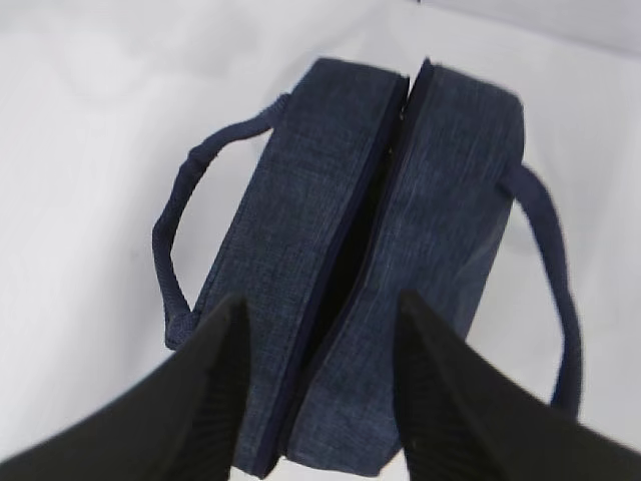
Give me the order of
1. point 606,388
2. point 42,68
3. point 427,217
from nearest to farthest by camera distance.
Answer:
point 427,217 < point 606,388 < point 42,68

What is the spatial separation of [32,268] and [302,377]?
0.346 meters

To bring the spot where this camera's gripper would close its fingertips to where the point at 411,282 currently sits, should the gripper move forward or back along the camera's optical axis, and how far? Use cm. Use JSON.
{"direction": "forward", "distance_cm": 11.6}

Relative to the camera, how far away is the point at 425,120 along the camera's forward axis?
9.82 inches

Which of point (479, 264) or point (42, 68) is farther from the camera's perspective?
point (42, 68)

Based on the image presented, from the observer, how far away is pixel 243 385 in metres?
0.111

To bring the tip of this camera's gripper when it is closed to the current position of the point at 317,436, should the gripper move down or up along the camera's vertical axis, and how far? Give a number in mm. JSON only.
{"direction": "down", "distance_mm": 80}

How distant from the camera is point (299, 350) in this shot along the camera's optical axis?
0.237 meters

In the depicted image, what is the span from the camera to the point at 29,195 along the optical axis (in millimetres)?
485

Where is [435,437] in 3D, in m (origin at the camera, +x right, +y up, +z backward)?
(0.019, -0.036, -0.083)

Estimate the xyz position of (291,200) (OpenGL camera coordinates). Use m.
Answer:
(-0.015, 0.011, -0.244)

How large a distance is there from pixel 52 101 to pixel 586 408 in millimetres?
553

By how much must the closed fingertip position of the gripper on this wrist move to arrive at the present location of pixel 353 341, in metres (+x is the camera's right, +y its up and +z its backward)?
(0.016, -0.033, -0.122)

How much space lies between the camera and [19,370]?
0.450 meters

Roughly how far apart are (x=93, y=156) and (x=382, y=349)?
372mm

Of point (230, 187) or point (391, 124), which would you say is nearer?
point (391, 124)

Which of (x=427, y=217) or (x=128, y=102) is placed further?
(x=128, y=102)

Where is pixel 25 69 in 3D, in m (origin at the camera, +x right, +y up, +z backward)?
(-0.308, 0.159, -0.514)

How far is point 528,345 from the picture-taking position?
1.272ft

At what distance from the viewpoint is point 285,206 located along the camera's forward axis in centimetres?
24.4

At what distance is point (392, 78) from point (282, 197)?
0.087 metres

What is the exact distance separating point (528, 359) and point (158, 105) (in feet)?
1.306

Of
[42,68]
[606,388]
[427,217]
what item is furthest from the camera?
[42,68]

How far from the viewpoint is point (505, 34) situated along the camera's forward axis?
436 millimetres

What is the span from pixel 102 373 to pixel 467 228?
13.94 inches

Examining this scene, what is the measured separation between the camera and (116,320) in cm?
44.5

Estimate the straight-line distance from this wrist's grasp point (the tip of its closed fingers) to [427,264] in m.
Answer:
0.127
